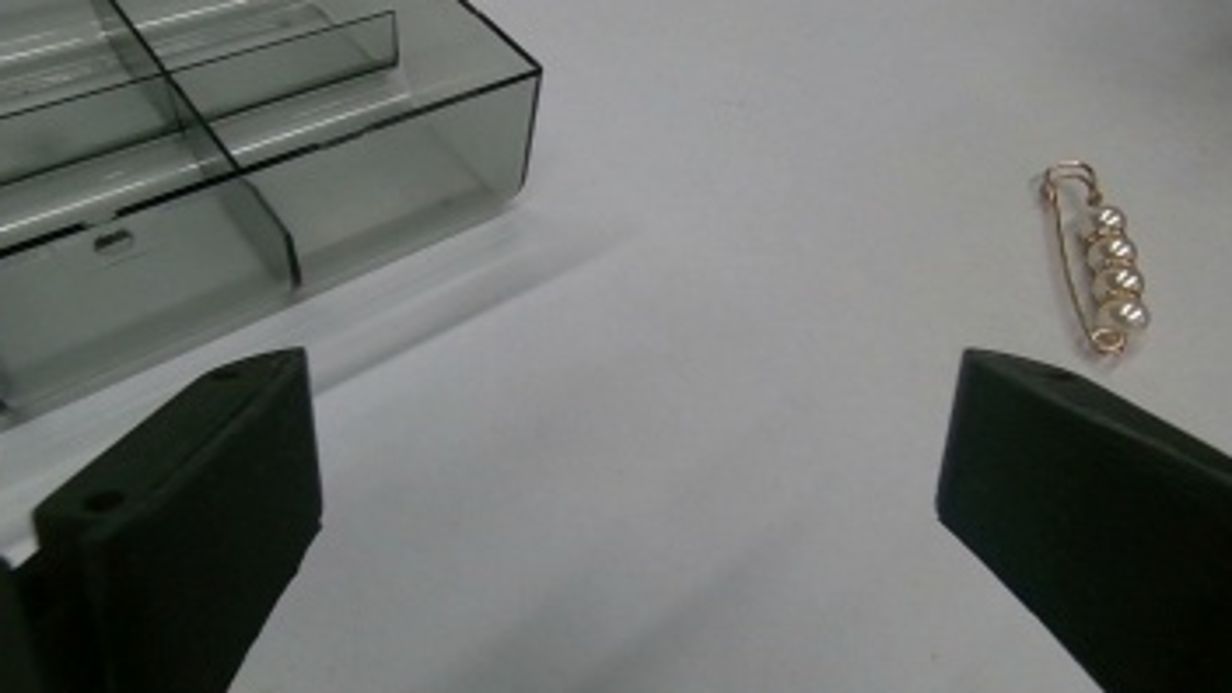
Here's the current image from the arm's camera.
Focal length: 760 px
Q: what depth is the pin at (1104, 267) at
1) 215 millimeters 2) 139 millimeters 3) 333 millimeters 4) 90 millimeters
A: 1
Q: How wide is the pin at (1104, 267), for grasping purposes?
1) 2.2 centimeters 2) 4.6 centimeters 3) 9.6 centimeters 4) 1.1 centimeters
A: 1
